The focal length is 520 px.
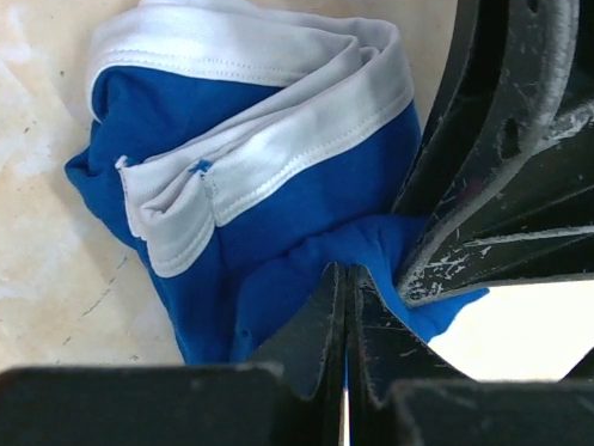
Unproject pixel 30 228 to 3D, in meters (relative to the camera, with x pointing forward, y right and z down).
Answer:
(0.149, -0.073, 0.002)

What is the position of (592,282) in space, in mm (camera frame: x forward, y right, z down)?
(226, 136, 28)

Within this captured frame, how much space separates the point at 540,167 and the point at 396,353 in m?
0.067

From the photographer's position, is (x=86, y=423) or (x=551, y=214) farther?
(x=551, y=214)

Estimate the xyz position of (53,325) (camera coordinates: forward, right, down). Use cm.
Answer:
(15.3, -6.8, 2.9)

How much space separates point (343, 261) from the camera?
0.483 feet

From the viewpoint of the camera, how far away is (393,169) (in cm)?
15.9

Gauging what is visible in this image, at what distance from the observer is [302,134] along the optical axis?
0.475ft

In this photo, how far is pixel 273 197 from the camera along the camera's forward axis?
14.8 centimetres

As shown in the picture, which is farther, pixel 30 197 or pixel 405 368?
pixel 30 197

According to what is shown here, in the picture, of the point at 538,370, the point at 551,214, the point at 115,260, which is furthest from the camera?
the point at 538,370

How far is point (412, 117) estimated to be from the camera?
159 mm

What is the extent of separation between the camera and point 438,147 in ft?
0.475

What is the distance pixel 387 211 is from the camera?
16.2 cm

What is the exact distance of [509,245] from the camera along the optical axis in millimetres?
145

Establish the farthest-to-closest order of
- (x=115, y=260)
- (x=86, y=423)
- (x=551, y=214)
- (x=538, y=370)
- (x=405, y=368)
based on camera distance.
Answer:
(x=538, y=370) > (x=115, y=260) > (x=551, y=214) > (x=405, y=368) > (x=86, y=423)

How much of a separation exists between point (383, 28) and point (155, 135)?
7.6cm

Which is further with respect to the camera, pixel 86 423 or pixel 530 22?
pixel 530 22

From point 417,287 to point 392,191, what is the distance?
31 mm

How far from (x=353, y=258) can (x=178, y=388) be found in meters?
0.116

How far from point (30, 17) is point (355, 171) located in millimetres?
99

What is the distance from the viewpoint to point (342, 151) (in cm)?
15.1

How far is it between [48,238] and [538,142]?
0.130m
